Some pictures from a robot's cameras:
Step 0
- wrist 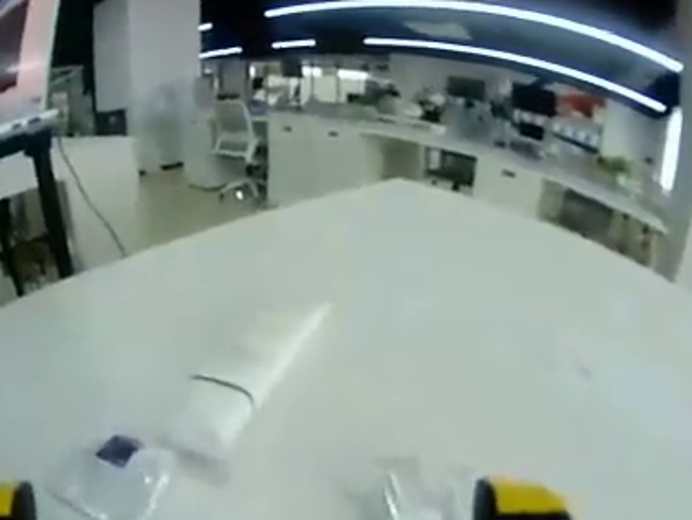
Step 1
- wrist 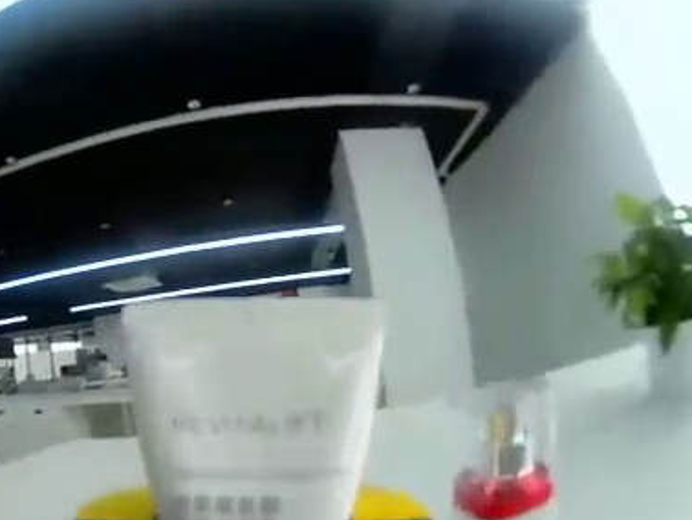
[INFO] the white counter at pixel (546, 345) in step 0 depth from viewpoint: 0.33 m
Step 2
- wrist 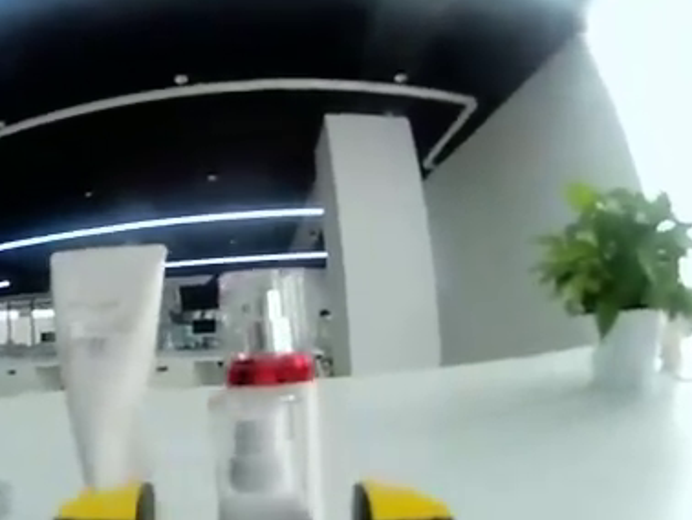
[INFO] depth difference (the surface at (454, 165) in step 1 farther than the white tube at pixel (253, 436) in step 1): 3.63 m
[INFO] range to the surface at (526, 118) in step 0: 4.23 m
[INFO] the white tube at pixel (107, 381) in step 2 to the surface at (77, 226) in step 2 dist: 4.99 m
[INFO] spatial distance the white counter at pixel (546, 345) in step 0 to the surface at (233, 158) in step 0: 3.31 m
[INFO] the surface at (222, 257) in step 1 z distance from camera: 4.76 m
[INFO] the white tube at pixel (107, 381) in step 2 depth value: 0.13 m
